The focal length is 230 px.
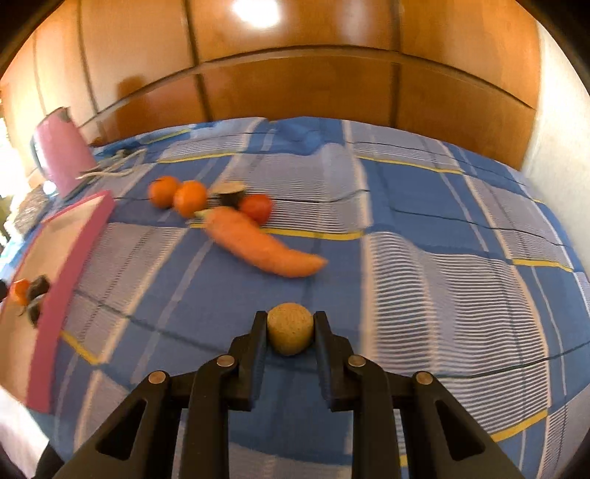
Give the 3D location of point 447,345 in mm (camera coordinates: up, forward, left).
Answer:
(-54, 107, -96)

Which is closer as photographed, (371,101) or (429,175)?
(429,175)

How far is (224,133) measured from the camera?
0.351 m

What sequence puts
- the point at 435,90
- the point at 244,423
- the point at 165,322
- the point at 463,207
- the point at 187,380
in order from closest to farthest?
the point at 187,380 < the point at 244,423 < the point at 165,322 < the point at 463,207 < the point at 435,90

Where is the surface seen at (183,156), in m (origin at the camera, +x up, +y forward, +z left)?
(0.171, 0.328, 0.183)

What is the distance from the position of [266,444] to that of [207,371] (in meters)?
0.058

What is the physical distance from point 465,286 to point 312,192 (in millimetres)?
169

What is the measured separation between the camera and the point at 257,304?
14.4 cm

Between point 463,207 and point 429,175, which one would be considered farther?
point 429,175

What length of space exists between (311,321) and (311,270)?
43 millimetres

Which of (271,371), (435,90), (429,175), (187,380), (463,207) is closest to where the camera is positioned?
(187,380)

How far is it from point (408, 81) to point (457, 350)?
0.437m

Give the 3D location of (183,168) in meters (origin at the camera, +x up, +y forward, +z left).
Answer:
(0.135, 0.300, 0.164)

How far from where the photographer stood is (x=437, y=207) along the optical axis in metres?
0.200

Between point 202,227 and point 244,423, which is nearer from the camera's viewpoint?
point 244,423

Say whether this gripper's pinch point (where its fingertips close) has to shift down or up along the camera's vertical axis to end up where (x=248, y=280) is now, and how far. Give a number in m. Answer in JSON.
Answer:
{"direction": "up", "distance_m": 0.019}

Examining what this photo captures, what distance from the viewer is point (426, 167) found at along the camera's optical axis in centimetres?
25.1

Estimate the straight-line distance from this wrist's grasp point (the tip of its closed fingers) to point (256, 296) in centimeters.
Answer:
3.2

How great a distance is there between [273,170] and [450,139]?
0.389m

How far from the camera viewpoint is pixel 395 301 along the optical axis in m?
0.130

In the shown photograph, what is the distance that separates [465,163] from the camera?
0.261m

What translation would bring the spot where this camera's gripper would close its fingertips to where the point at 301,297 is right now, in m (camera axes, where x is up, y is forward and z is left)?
(0.010, 0.017, -0.006)

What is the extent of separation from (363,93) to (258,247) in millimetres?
380

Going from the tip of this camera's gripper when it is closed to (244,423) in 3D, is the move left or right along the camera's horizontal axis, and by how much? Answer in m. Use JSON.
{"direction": "left", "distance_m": 0.025}

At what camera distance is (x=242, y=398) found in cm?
6.3

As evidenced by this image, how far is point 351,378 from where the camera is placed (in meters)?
0.072

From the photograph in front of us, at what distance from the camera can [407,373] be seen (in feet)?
0.328
